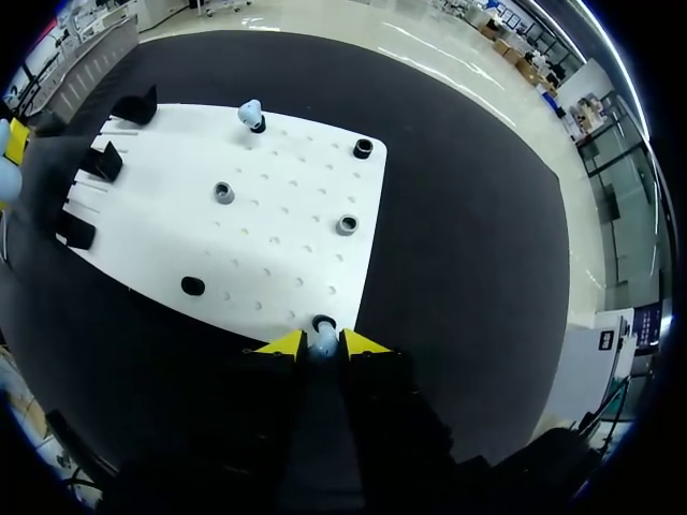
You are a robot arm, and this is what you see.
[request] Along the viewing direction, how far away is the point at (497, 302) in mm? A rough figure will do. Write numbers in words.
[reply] One hundred sixty-six millimetres
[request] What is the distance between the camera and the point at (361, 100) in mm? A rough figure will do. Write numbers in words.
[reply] One hundred eighty-one millimetres
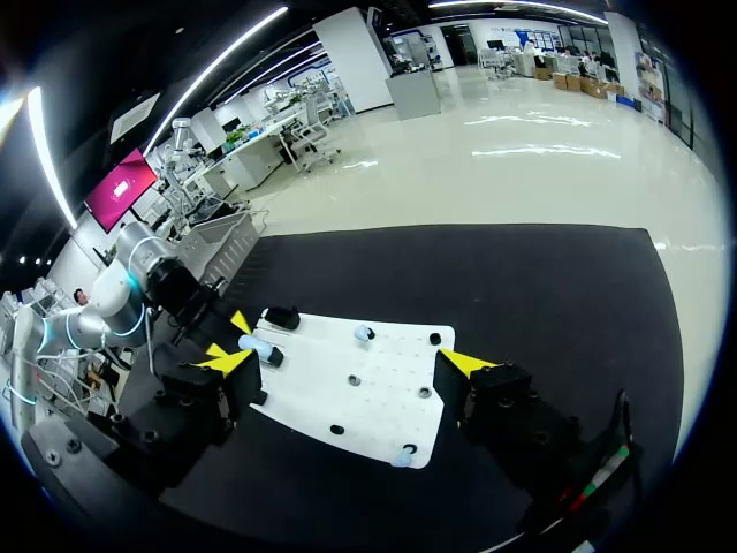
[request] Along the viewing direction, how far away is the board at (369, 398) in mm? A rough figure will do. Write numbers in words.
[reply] Two hundred thirty-six millimetres
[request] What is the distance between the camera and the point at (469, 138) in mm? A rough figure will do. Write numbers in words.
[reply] Two thousand one hundred ninety-one millimetres
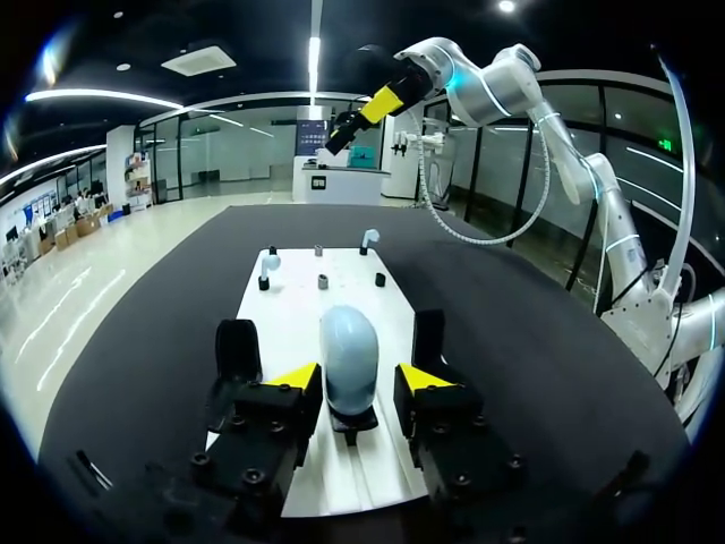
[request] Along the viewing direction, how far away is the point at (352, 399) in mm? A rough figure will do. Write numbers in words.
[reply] Eighty-eight millimetres
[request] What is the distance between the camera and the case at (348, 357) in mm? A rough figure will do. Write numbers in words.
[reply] Eighty-three millimetres
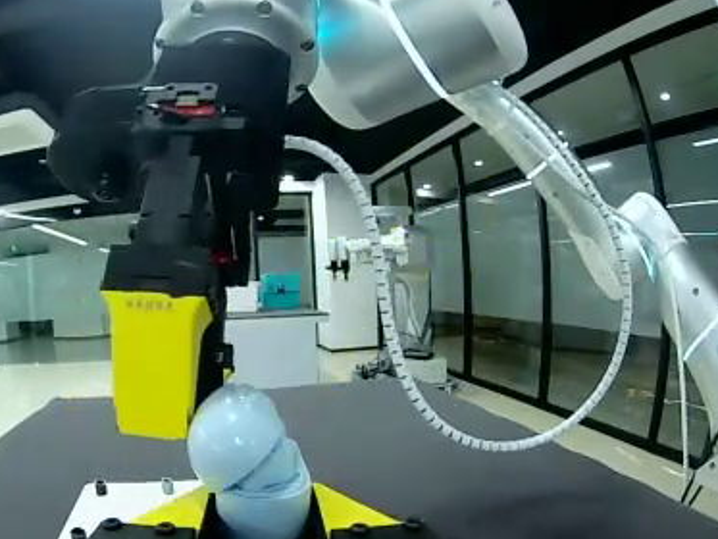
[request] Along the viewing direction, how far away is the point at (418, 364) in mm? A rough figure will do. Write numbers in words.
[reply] Two thousand eight hundred nineteen millimetres
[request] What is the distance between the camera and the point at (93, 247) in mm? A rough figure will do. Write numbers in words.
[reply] Four thousand two hundred fifty-two millimetres
